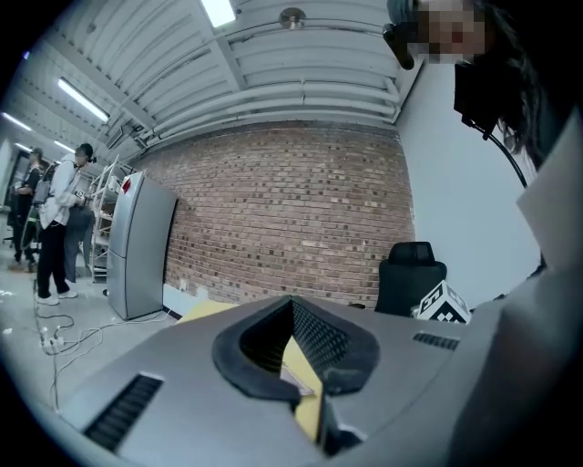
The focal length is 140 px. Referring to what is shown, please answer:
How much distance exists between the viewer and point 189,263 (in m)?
1.311

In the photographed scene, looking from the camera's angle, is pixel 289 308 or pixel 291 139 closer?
pixel 289 308

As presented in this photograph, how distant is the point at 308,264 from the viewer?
1159 millimetres

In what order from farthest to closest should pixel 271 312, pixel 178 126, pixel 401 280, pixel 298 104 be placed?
pixel 178 126, pixel 298 104, pixel 401 280, pixel 271 312

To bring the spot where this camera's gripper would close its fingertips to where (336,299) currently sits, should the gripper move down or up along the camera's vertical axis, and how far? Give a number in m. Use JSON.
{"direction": "down", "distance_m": 0.534}

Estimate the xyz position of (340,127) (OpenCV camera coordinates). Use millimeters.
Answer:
(587, -1235, 1352)

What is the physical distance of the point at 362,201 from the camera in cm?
118.2

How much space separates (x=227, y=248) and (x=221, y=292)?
44.3cm

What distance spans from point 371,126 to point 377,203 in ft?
3.486

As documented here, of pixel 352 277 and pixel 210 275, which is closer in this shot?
pixel 352 277

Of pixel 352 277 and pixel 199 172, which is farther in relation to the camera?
pixel 199 172

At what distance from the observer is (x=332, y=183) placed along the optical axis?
4.085ft

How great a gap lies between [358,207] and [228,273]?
1.377 m

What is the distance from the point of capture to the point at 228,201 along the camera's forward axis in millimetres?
1359

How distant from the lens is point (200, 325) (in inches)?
2.48

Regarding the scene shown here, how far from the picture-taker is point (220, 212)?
1349mm

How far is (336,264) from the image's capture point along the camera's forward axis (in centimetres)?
112.6

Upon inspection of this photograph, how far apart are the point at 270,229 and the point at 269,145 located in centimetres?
97.8

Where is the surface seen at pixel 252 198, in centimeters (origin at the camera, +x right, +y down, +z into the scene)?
(-37.8, -32.9, 132.5)

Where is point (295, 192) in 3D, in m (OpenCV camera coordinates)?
(0.046, -0.365, 1.276)

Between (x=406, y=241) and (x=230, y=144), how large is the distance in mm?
2260

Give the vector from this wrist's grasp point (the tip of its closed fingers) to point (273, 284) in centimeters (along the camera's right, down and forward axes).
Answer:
(-15.8, 41.5, 105.8)

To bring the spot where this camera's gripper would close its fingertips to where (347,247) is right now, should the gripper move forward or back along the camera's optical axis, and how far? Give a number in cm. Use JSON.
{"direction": "forward", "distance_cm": 102.7}

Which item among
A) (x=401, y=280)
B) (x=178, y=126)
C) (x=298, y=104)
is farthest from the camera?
(x=178, y=126)

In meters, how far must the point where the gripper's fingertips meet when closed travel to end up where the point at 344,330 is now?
0.053

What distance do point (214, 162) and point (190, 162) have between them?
18.30 inches

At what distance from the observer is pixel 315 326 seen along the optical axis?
7.9cm
